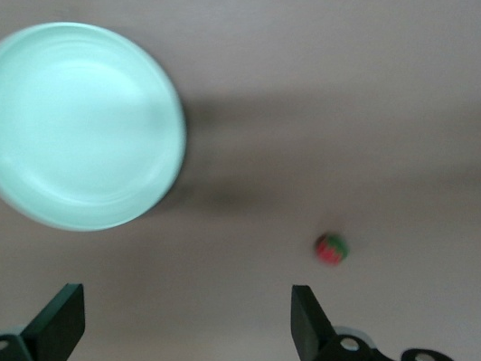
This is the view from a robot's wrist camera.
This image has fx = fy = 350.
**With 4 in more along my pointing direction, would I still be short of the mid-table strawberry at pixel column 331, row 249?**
yes

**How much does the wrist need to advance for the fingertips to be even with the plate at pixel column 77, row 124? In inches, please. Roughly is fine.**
7 in

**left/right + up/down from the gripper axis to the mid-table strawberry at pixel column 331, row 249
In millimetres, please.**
right: 140 mm / down: 53 mm

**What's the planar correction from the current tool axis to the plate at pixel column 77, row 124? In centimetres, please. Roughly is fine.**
left: 12 cm / up: 8 cm

